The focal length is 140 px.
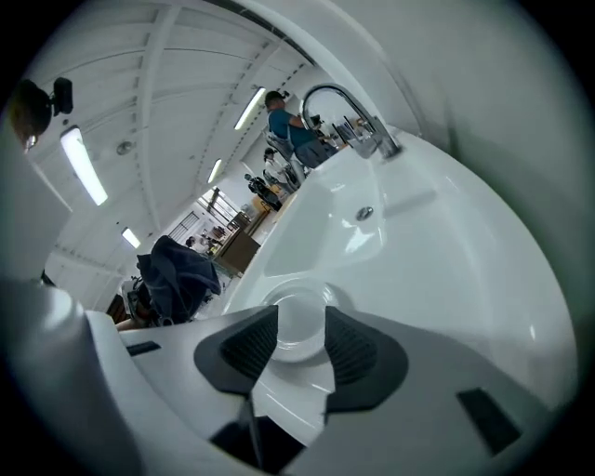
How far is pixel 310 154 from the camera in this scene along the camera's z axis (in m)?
1.398

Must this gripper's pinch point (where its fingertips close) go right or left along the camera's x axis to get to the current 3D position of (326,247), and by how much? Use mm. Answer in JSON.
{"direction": "right", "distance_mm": 104}

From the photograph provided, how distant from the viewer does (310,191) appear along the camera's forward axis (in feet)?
2.254

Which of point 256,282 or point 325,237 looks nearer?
point 256,282

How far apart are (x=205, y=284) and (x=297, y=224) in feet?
1.261

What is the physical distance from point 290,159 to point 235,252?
6.983ft

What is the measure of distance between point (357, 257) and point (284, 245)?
23.3 cm

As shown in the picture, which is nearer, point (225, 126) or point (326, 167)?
point (326, 167)

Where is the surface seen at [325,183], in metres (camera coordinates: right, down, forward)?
(0.148, -0.301, 0.750)

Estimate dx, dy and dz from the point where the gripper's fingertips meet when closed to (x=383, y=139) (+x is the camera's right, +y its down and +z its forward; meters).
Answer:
(0.212, -0.291, 0.165)

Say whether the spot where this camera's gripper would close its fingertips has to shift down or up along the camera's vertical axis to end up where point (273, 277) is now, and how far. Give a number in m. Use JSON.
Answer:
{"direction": "down", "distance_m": 0.049}

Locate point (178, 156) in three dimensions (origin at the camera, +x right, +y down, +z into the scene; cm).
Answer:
(-274.3, -183.7, 233.5)

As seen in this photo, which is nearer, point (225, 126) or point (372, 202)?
point (372, 202)

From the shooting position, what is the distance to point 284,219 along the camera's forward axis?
557mm

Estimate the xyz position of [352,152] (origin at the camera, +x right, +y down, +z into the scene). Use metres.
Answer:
(0.276, -0.443, 0.636)

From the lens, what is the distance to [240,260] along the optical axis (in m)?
2.741

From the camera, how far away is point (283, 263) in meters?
0.427

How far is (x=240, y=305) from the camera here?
1.083ft

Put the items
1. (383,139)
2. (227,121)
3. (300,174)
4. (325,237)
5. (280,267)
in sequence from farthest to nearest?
(227,121) > (300,174) > (325,237) > (280,267) > (383,139)

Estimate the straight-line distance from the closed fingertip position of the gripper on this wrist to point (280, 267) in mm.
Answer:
317

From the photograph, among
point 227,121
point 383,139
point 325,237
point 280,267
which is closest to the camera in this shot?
point 383,139

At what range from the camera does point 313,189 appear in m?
0.709

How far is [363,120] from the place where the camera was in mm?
274

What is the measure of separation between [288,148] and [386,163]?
141.6cm

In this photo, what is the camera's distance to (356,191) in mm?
582

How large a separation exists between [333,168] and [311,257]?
556 mm

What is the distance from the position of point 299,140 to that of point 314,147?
6.95 inches
